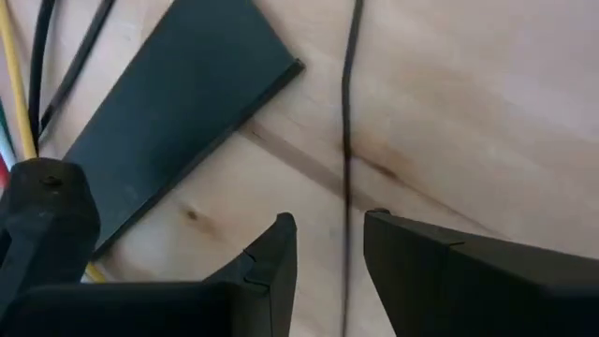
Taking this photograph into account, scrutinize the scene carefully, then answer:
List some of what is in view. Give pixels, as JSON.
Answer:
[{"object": "thin black strand", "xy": [348, 123]}]

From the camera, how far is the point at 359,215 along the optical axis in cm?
11.4

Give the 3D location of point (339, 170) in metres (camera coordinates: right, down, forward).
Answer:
(0.014, 0.000, 0.112)

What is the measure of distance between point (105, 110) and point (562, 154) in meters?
0.18

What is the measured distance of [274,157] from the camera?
0.398 feet

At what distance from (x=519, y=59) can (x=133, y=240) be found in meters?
0.19

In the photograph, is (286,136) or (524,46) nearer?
(524,46)

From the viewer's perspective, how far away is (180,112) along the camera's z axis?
0.425ft

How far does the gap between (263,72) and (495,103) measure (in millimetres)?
76

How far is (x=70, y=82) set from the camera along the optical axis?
156 millimetres

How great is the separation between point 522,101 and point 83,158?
197 millimetres

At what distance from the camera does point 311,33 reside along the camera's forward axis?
0.340 feet

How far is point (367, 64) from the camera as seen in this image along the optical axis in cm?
9.9

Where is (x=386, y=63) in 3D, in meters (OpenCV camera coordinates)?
(0.027, -0.035, 0.097)

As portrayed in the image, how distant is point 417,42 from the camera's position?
0.09m

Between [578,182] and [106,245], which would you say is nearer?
[578,182]

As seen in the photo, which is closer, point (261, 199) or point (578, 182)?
point (578, 182)

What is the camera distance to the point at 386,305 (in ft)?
0.27
